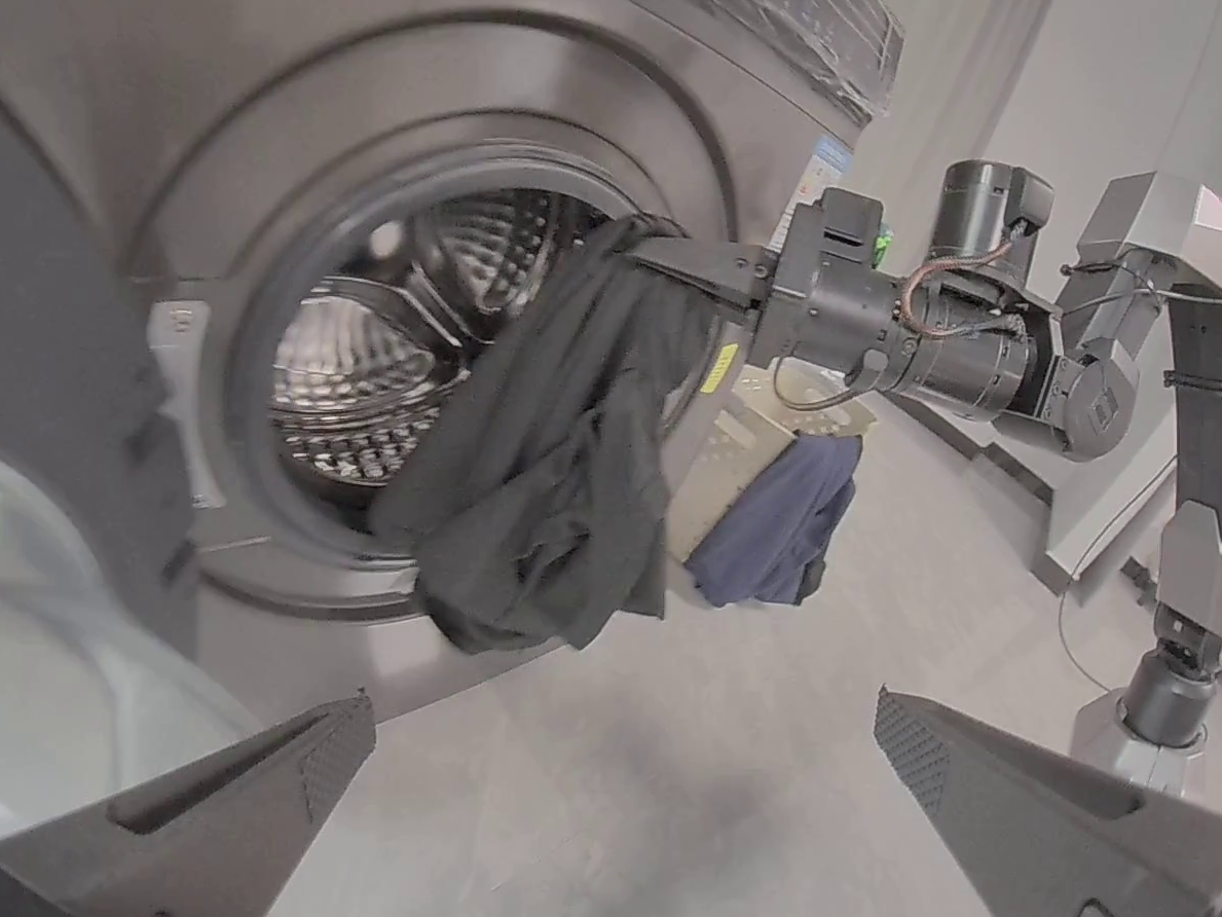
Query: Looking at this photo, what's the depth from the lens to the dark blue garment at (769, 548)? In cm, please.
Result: 83.6 centimetres.
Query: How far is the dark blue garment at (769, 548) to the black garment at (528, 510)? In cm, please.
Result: 63.5 centimetres.
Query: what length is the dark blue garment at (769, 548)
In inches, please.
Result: 13.8 inches.
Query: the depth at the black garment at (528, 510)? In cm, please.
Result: 29.4 centimetres.
